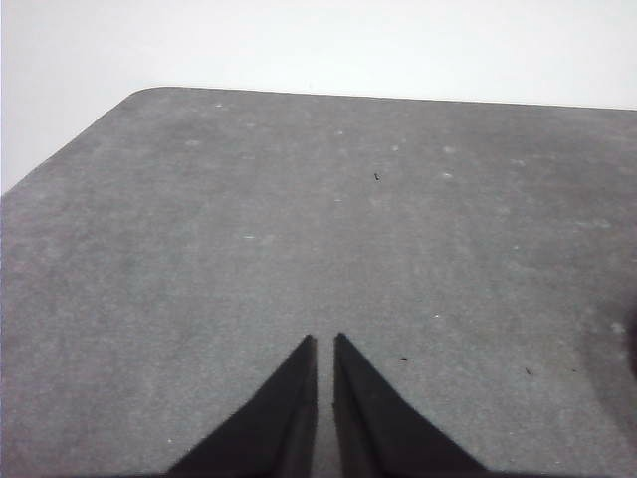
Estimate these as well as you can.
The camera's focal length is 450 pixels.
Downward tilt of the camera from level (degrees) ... 34 deg
